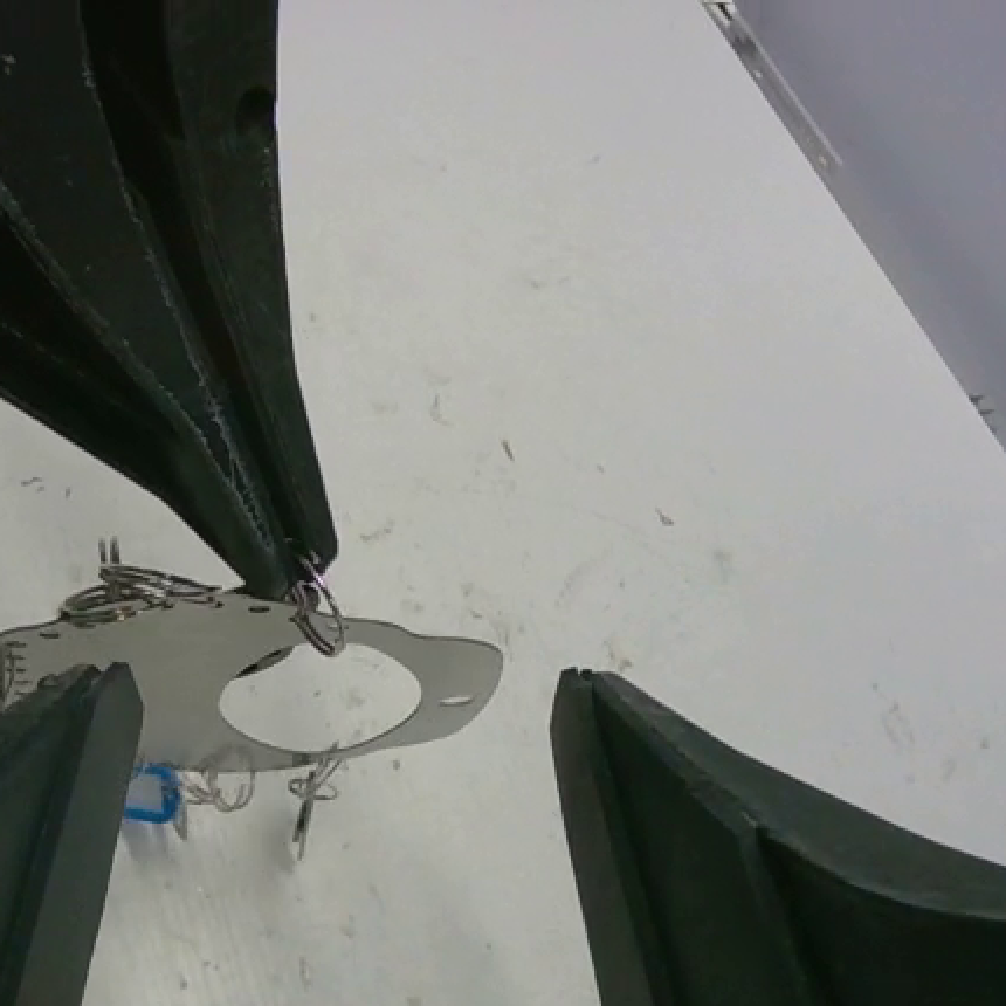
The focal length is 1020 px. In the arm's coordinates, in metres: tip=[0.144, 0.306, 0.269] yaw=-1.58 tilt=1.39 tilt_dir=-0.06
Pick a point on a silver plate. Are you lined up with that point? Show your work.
Silver plate: pixel (204, 637)
Spot straight below the gripper: (153, 951)
Offset right in the image ≈ -0.015 m (as if seen from straight overhead; perspective puts the point's pixel right of the landing spot)
Offset up in the image ≈ 0.024 m
Image right, in the arm's axes = (cos(yaw), sin(yaw)) = (cos(-1.58), sin(-1.58)) = (-0.009, -1.000)
Image up, in the arm's axes = (-sin(yaw), cos(yaw)) = (1.000, -0.009)
Move = offset right * image right + offset up * image up = -0.015 * (-0.009, -1.000) + 0.024 * (1.000, -0.009) = (0.024, 0.015) m
Goal = tip + move = (0.144, 0.306) + (0.024, 0.015) = (0.168, 0.321) m
Distance to move = sqrt(0.024^2 + 0.015^2) = 0.028 m
Lined up (within 0.02 m)? 0.028 >= 0.02, so no
